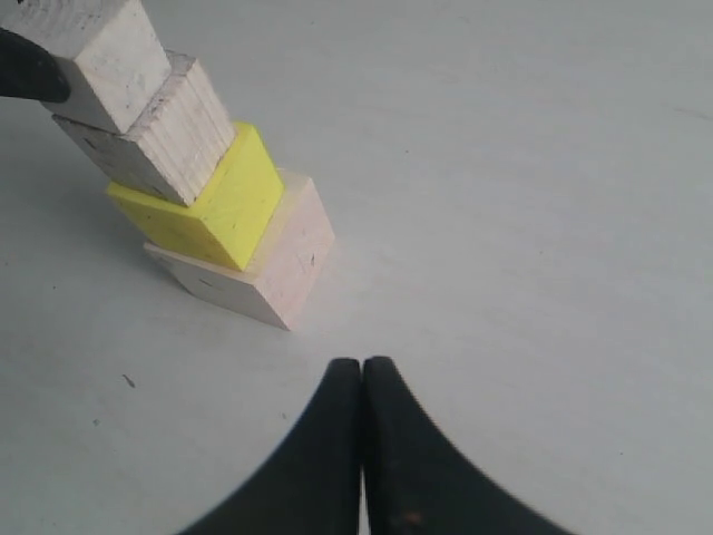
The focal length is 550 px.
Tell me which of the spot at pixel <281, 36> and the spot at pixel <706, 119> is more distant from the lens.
The spot at pixel <281, 36> is deeper.
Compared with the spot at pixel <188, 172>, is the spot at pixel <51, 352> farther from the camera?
Yes.
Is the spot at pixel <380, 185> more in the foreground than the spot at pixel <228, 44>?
Yes.
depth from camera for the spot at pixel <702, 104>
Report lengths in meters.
0.416 meters, roughly.
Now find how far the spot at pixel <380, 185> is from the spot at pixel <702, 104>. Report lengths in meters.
~0.248 meters
